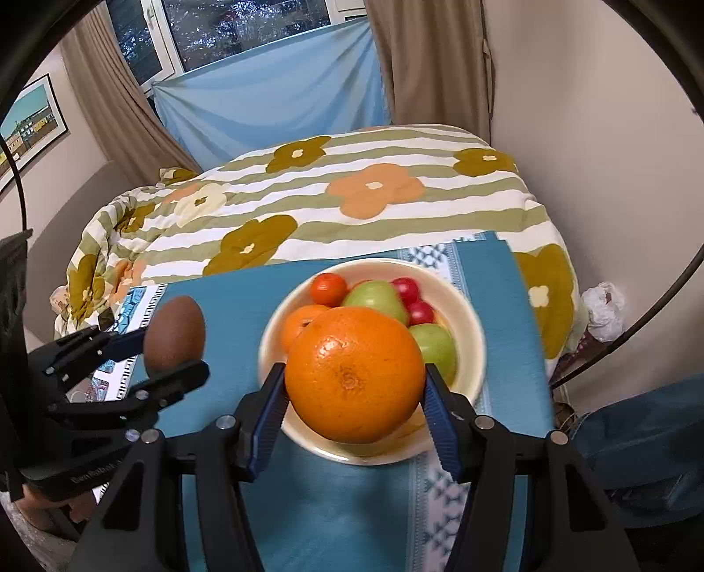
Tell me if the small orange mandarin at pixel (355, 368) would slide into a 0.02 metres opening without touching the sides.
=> Nope.
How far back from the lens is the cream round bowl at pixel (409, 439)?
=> 0.187 metres.
